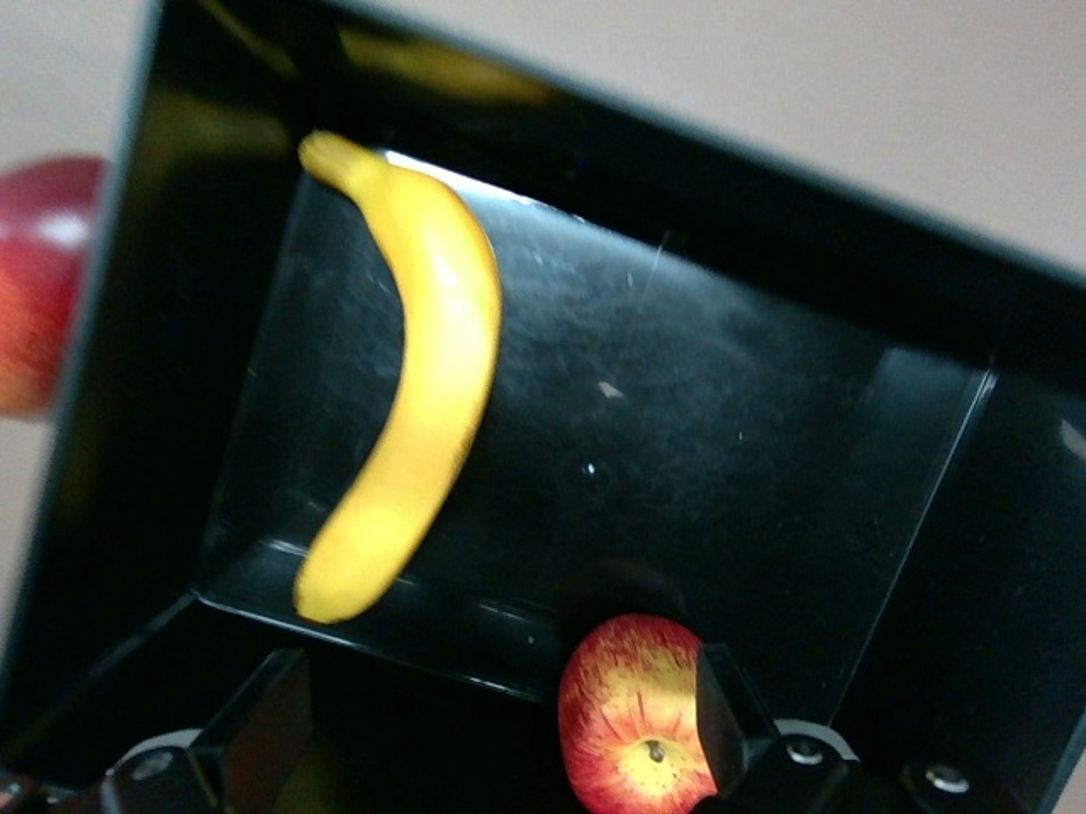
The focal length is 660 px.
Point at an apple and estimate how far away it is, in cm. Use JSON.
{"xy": [51, 194], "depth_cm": 21.8}
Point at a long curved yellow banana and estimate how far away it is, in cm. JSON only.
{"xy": [431, 241], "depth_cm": 22.9}
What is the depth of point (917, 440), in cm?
28.9
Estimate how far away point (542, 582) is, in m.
0.295
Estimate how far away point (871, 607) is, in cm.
30.3
